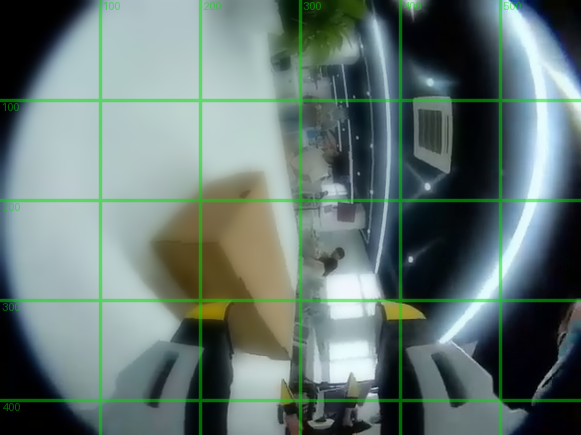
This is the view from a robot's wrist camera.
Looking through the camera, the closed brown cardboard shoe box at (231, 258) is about 0.15 metres away.
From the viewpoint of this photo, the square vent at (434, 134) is 1.81 metres away.
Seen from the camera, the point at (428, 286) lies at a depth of 2.75 metres.
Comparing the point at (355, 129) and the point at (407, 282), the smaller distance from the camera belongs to the point at (407, 282).
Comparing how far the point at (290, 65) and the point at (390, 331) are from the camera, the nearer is the point at (390, 331).
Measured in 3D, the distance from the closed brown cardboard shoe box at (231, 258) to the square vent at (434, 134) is 2.66 metres.
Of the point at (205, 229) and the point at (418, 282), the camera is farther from the point at (418, 282).
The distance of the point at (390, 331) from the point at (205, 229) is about 0.15 metres.
